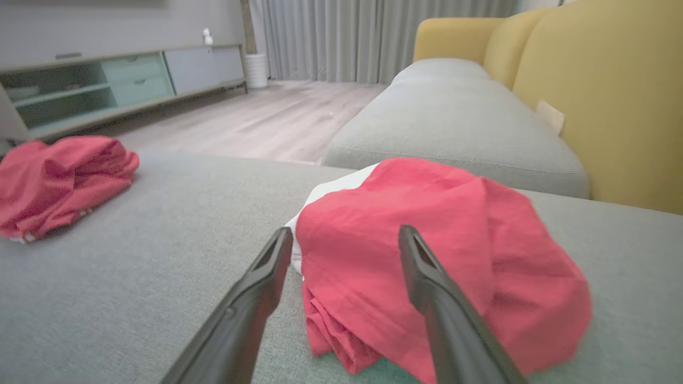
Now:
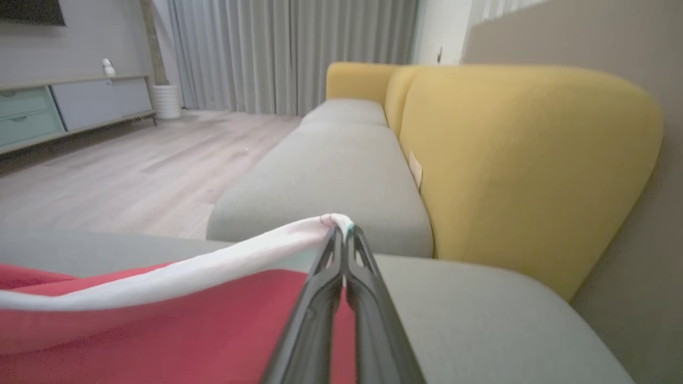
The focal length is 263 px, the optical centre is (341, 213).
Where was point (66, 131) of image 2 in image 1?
[175, 95]
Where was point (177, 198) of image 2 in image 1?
[273, 155]
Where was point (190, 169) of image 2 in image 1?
[281, 130]
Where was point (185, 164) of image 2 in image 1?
[276, 126]
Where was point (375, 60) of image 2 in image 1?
[472, 16]
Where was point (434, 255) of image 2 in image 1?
hidden
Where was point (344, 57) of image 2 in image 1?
[435, 15]
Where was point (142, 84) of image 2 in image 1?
[237, 52]
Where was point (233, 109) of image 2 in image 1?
[315, 78]
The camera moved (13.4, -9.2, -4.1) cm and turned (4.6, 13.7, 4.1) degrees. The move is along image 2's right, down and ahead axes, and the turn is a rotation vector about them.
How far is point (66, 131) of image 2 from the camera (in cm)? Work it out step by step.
Match in image 1: (175, 95)
Lens distortion: too large to triangulate
Estimated depth: about 181.6 cm
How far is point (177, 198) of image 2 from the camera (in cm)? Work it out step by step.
Match in image 1: (273, 155)
Lens distortion: small
Without the rotation = (273, 155) rotated by (-4.6, -13.7, -4.1) degrees = (198, 180)
Shift in x = 198 - 177 = 21 px
Pixels from centre = 198 - 341 = -143 px
Depth = (focal length * move right - pixels from centre * move ahead) / shift = (263 * 13.4 - (-143) * (-4.1)) / 21 = (3524.2 - 586.3) / 21 = 2937.9 / 21 = 139.9 cm
